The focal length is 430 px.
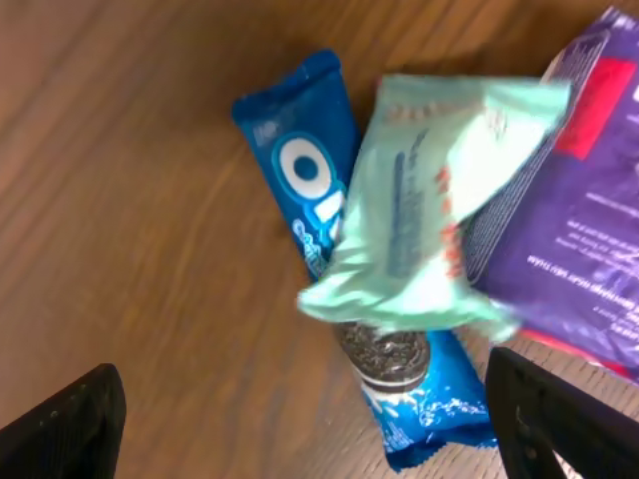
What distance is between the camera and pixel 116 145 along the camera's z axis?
0.799 ft

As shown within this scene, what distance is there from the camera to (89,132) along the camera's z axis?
0.246 m

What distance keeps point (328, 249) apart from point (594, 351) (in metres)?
0.108

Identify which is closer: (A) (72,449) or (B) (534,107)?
(A) (72,449)

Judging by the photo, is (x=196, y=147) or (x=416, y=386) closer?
(x=416, y=386)

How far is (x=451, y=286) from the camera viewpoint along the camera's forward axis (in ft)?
0.535

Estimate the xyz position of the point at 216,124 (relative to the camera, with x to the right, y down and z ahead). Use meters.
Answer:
(-0.057, -0.063, 0.235)

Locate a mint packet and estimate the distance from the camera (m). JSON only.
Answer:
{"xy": [430, 214], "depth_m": 0.167}

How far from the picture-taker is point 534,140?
0.170 meters

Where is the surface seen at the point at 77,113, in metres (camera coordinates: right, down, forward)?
(-0.144, -0.075, 0.247)

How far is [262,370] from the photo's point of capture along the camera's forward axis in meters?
0.234

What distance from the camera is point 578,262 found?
0.522ft

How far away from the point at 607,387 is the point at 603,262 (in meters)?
0.088

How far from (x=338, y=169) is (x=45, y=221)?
0.184 metres

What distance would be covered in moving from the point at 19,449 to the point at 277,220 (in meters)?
0.177

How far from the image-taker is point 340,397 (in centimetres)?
22.8

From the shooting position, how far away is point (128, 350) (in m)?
0.245

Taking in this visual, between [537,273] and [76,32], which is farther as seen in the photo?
[76,32]
